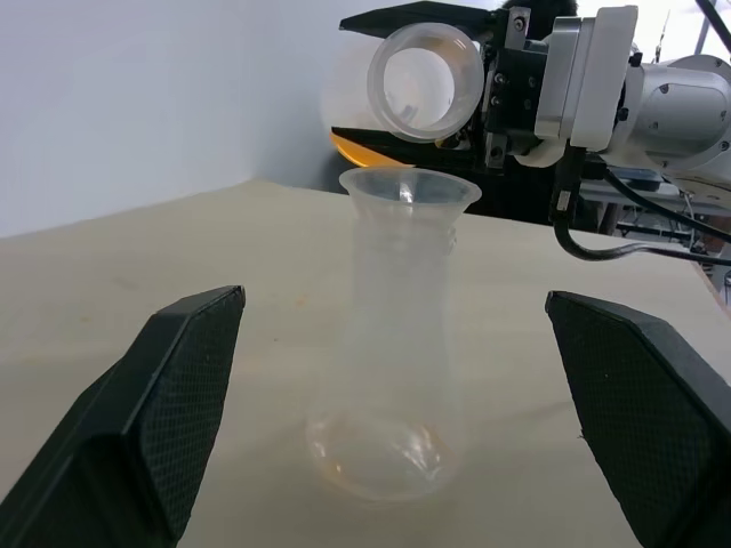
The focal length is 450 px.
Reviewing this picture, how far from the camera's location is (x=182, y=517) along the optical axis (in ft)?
0.224

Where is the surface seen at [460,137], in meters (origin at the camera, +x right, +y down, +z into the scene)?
(0.053, -0.077, 0.248)

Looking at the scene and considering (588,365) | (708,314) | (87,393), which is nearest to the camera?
(87,393)

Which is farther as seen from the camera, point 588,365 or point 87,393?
point 588,365

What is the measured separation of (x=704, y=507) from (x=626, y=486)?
0.012 m

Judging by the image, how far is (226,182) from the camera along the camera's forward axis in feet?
2.730

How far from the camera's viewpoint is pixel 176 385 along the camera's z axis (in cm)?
6.7

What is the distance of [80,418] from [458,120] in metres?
0.213

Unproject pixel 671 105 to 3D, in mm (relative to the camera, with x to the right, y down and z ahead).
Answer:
(157, -88, 229)

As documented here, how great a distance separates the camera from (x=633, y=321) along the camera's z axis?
0.076 m

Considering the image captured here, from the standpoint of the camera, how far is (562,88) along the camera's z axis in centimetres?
20.0

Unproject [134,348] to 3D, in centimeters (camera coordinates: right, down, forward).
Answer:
(-3.4, 1.1, 6.7)

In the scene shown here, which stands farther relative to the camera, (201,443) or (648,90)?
(648,90)

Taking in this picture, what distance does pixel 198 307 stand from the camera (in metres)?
0.077

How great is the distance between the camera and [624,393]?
73 millimetres

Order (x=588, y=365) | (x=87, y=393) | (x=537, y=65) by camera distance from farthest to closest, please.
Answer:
(x=537, y=65) > (x=588, y=365) > (x=87, y=393)

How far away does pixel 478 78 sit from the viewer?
21.9 centimetres

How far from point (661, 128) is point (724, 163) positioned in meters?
0.044

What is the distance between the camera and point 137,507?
6.2cm

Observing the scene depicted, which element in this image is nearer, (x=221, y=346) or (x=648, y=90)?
(x=221, y=346)

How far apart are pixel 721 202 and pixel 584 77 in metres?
0.147

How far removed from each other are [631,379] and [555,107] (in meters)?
0.167

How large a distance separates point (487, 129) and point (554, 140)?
0.033m
